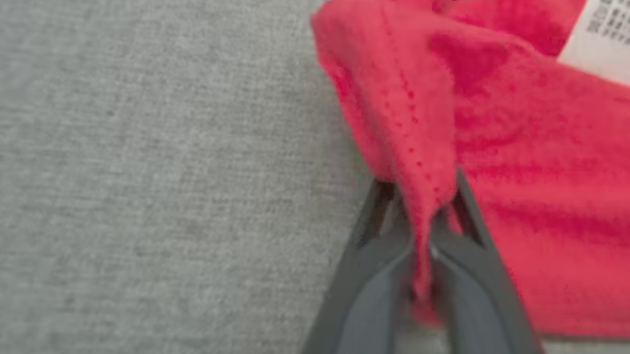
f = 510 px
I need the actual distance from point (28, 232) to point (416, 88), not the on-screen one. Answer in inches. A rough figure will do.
3
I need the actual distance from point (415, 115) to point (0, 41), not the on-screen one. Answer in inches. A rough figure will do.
4
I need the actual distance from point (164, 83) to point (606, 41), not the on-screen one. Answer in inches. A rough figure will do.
4
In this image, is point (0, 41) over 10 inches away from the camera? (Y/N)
N
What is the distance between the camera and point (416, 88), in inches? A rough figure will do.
4
